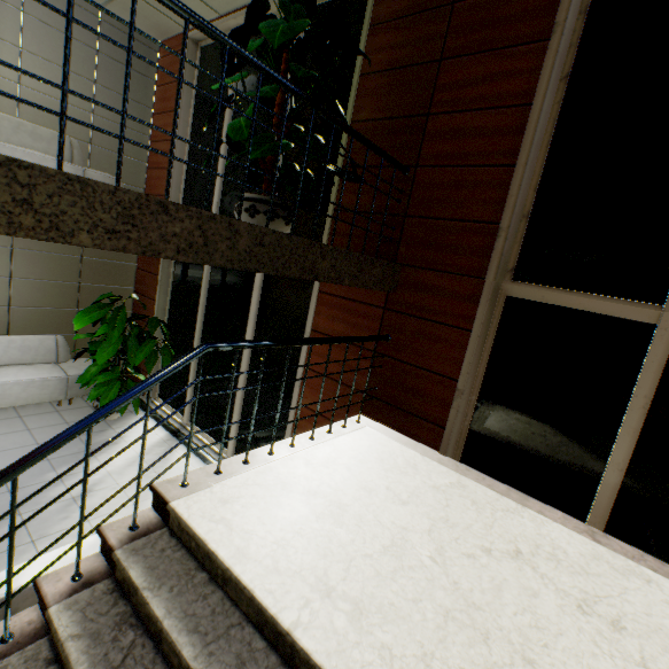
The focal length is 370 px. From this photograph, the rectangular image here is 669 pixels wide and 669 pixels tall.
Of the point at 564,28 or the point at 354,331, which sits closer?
the point at 564,28

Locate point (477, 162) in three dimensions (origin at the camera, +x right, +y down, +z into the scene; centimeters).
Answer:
(134, -160, 341)

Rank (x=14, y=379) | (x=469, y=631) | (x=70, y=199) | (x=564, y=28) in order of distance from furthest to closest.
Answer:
(x=14, y=379) > (x=564, y=28) > (x=469, y=631) > (x=70, y=199)

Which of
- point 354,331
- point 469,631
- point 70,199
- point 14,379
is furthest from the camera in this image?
point 14,379

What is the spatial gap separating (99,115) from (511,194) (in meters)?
7.12

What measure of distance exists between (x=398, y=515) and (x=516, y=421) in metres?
1.57

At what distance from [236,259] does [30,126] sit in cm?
610

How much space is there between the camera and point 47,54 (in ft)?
19.1

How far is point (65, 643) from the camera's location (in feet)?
5.62

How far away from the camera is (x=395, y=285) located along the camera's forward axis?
3.91 meters

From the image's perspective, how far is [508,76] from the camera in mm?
3239

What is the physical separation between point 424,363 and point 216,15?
6.30m

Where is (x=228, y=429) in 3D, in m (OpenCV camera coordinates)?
(-1.75, 1.59, 6.12)

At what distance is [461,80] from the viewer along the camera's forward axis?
3.49 m

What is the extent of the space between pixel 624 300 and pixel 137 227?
3452 millimetres

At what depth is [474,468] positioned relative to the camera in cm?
365

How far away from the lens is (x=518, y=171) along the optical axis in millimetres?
3185

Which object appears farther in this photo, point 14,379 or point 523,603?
point 14,379

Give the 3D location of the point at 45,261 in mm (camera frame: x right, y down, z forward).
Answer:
(-5101, -1294, 6479)

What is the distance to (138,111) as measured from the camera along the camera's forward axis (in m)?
6.96

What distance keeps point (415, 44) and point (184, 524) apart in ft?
15.5

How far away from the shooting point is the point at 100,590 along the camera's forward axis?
1989mm

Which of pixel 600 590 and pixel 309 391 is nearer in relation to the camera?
pixel 600 590
